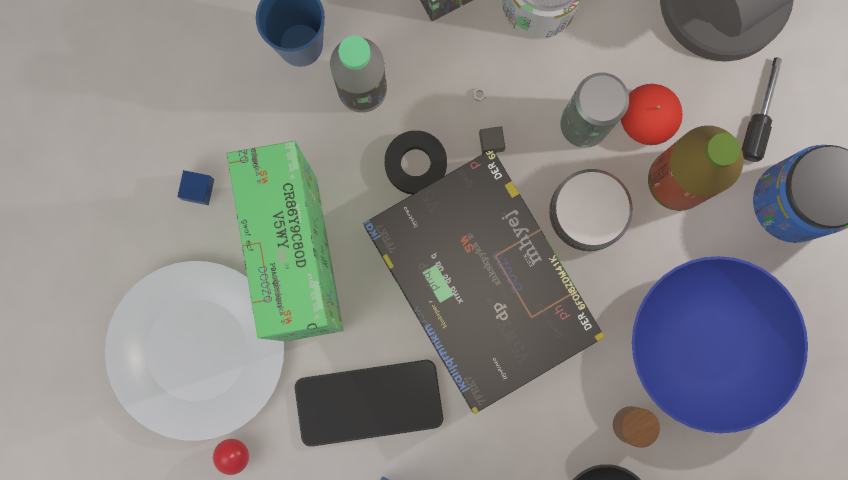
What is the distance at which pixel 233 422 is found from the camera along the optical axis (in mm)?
1278

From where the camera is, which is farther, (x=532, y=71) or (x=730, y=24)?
(x=532, y=71)

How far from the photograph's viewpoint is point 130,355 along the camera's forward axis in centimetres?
128.8

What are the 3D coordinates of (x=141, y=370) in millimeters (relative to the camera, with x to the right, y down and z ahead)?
(-298, 138, 1289)

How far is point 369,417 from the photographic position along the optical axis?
1284 mm

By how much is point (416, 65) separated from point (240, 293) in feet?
1.02

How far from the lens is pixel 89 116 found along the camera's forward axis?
4.337 feet

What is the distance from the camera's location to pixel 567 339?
123.4 cm

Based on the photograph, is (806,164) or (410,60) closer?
(806,164)

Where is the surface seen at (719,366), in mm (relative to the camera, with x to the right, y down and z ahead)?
(313, 134, 1295)

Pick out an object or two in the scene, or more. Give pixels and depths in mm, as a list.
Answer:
- plate (191, 352): 1294 mm

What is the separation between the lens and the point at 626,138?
1322 mm

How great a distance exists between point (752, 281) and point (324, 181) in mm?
464

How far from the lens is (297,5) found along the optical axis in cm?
127.4

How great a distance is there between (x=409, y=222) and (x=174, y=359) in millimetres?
292

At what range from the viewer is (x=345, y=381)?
128.8 cm

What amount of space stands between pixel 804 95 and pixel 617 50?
208 mm
